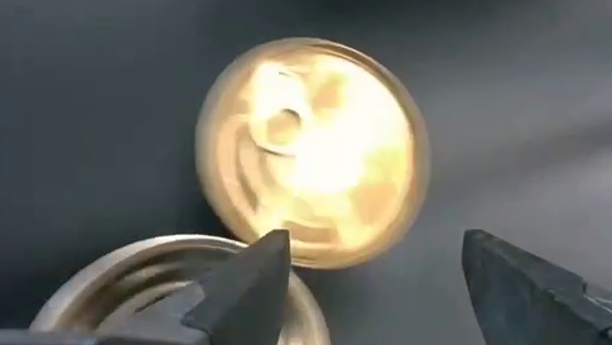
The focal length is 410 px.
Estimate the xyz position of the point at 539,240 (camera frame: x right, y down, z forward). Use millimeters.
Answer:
(129, 38, 215)

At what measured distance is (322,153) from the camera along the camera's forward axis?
152mm

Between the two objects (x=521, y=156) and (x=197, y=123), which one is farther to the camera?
(x=521, y=156)

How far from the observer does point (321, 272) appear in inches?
7.26

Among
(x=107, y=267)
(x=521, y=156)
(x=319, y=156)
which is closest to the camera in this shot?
(x=107, y=267)

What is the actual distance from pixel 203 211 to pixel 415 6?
148 millimetres

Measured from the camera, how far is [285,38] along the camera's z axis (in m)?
0.191

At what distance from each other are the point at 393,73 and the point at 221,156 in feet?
0.331

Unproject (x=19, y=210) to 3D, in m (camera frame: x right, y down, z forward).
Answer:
(-0.106, 0.014, 0.160)

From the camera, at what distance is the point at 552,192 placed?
0.220m

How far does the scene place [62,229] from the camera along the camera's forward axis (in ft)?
0.534

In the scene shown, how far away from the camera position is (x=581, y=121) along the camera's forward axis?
0.231m

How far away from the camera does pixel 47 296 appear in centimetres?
15.9

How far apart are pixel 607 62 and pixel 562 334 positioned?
9.88 inches

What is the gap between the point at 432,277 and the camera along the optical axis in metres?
0.197

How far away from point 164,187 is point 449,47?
0.519 ft

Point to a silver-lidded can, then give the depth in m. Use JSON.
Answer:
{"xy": [123, 281], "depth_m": 0.124}

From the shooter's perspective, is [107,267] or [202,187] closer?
[107,267]

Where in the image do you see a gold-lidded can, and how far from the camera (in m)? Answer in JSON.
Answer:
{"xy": [313, 152], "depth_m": 0.151}
